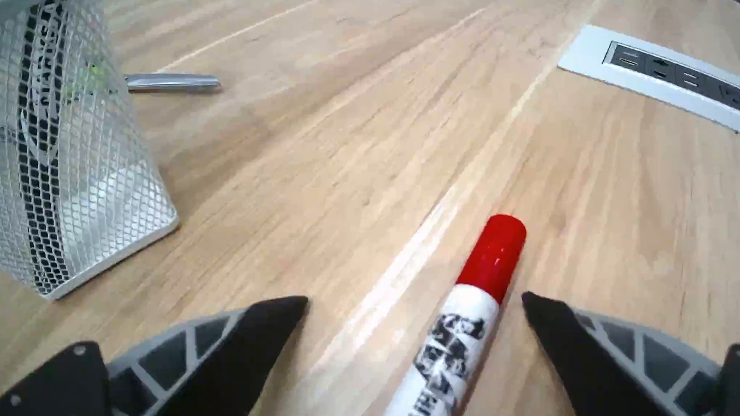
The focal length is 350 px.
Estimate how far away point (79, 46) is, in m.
0.080
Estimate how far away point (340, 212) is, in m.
0.156
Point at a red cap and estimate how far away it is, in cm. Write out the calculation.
Position in the image: (493, 257)
Endpoints: (475, 245), (516, 265)
Size in pixels = sqrt((516 - 475)^2 + (265 - 245)^2) = 46 px
Actual size: about 1.6 cm
Depth = focal length * actual size / size in pixels = 350 * 1.6 / 46 = 12.2 cm
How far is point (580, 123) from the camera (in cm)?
20.5
